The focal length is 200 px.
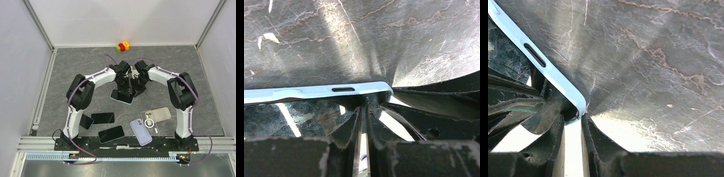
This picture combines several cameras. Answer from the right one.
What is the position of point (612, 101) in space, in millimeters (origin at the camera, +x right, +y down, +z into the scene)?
(4, 9, 135)

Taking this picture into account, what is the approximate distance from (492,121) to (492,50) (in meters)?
0.07

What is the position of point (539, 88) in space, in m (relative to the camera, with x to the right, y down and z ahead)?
(-0.052, 0.000, 0.148)

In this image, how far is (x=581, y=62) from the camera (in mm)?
124

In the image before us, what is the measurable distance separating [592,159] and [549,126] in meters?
0.12

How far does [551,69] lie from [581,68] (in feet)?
0.07

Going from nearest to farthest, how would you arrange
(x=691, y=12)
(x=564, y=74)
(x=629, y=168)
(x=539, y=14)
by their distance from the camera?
(x=629, y=168), (x=691, y=12), (x=539, y=14), (x=564, y=74)

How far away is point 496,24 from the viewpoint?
12.1 cm

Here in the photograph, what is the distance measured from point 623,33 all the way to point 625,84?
0.03 m

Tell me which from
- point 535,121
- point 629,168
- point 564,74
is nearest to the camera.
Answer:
point 629,168

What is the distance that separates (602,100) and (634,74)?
32mm

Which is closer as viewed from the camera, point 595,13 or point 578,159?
point 595,13

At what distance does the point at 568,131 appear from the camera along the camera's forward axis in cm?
17.4

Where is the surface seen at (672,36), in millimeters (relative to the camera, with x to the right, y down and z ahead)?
(30, -24, 99)

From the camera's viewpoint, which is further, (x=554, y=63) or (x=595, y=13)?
(x=554, y=63)

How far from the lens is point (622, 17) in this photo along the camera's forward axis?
0.10 m

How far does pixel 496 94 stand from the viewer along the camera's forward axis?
0.08 m

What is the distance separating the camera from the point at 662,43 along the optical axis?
4.03 inches

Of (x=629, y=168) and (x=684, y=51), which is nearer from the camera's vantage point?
(x=629, y=168)

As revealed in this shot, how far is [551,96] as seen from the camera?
150 mm

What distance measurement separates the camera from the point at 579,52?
0.396 ft

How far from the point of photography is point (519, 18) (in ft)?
0.39

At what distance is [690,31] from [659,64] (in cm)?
2.1
